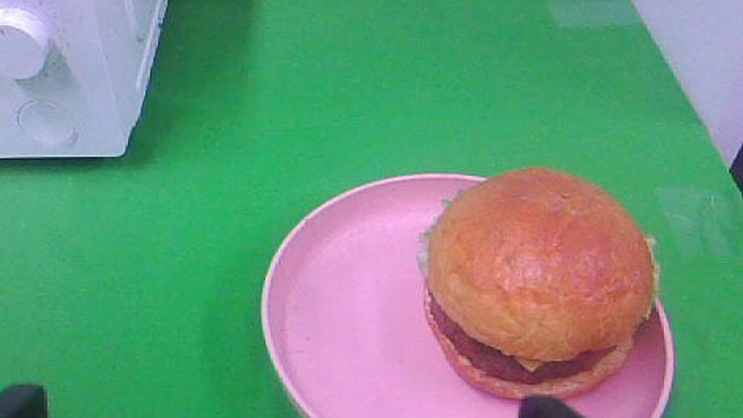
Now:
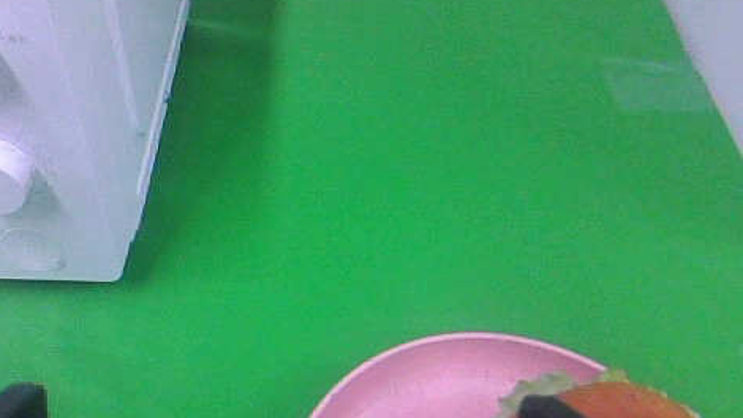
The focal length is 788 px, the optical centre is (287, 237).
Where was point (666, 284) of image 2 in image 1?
[594, 148]
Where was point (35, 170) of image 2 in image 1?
[52, 40]
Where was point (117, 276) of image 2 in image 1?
[122, 151]
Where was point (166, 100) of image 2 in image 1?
[160, 25]
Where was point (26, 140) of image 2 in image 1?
[44, 9]
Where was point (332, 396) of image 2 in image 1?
[306, 223]
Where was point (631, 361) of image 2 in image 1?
hidden
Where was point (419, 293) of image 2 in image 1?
[382, 162]
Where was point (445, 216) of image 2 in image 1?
[404, 106]
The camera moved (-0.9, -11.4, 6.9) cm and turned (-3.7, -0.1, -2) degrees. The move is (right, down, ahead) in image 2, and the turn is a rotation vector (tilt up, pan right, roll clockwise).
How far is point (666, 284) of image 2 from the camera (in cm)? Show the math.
Match in image 1: (594, 148)
Lens distortion: small
Corrected for the turn = (594, 148) rotated by (3.7, 0.1, 2) degrees = (602, 107)
Disparity in y = 107 − 284 = -177 px
Pixels from centre = 107 − 237 = -130 px
Depth = (focal length × move down − pixels from centre × move ahead) / disparity = (788 × (-11.4) − (-130) × 6.9) / (-177) = (-8983.2 − (-897)) / (-177) = -8086.2 / (-177) = 45.7 cm
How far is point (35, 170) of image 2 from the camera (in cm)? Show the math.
Match in image 1: (52, 40)
Lens distortion: small
Corrected for the turn = (52, 40) rotated by (3.7, 0.1, 2) degrees = (57, -23)
Disparity in y = -23 − 170 = -193 px
Pixels from centre = -23 − 237 = -260 px
Depth = (focal length × move down − pixels from centre × move ahead) / disparity = (788 × (-11.4) − (-260) × 6.9) / (-193) = (-8983.2 − (-1794)) / (-193) = -7189.2 / (-193) = 37.2 cm
